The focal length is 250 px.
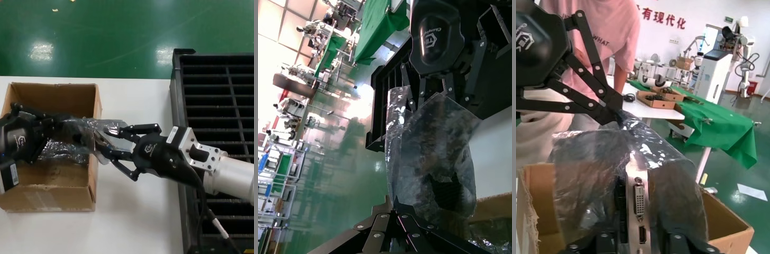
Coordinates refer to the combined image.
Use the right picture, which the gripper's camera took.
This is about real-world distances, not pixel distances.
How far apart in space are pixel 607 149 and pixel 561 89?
90 millimetres

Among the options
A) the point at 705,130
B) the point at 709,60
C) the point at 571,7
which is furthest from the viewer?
the point at 709,60

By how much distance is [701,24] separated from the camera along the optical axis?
6914 mm

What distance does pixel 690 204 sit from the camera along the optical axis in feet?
0.52

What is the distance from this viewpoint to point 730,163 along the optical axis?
9.406 ft

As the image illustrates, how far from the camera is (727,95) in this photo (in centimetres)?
709.5

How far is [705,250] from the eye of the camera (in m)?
0.12

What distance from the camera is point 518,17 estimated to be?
209 mm

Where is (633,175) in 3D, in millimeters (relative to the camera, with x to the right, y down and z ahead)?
(-6, 30, 151)

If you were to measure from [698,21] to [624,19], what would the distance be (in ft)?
21.44

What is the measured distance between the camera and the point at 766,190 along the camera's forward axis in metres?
2.48

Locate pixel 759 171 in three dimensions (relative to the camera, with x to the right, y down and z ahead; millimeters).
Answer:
(1332, 506, 2887)

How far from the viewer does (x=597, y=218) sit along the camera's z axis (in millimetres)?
158

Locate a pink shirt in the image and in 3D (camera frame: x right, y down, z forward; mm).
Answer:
[600,32], at (-177, -395, 1016)

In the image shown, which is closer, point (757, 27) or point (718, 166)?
point (718, 166)

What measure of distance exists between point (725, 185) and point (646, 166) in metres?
2.41

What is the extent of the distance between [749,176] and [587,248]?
2.85 m

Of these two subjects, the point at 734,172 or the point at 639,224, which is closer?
the point at 639,224

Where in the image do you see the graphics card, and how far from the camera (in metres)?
(637, 214), 0.146 metres
